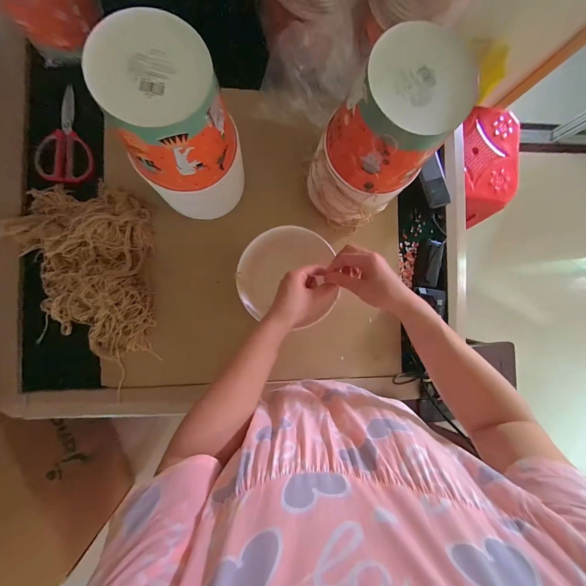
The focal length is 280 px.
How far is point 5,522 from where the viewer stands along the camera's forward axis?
0.843 m

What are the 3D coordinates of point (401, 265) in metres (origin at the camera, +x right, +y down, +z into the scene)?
(0.237, -0.059, 0.610)

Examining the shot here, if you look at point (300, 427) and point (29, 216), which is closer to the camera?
point (300, 427)

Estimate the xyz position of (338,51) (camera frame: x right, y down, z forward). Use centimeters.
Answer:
(8.3, -44.4, 51.4)

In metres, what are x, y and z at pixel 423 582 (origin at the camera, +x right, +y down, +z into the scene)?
(0.082, 0.182, 0.175)

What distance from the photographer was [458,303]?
609 millimetres

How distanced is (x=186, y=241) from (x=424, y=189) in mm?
505

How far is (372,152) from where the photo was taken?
357mm

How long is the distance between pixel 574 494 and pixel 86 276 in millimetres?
651

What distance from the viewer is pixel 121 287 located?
472 millimetres

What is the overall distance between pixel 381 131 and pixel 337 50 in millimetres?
323

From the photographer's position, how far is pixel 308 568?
0.604 ft

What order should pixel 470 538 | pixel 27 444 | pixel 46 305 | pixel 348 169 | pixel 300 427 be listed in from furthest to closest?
pixel 27 444 → pixel 46 305 → pixel 348 169 → pixel 300 427 → pixel 470 538

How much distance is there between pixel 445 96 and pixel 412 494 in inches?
16.37

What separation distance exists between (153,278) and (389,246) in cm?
48.4

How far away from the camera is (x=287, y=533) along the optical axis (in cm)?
20.4

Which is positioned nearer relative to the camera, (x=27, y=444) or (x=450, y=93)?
(x=450, y=93)

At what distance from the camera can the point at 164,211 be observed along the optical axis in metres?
0.530

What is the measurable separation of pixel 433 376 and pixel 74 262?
58.4cm

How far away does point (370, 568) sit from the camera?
0.184 meters

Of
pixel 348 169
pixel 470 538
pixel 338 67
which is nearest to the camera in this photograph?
pixel 470 538

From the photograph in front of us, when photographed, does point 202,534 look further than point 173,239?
No

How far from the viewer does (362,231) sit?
609 mm
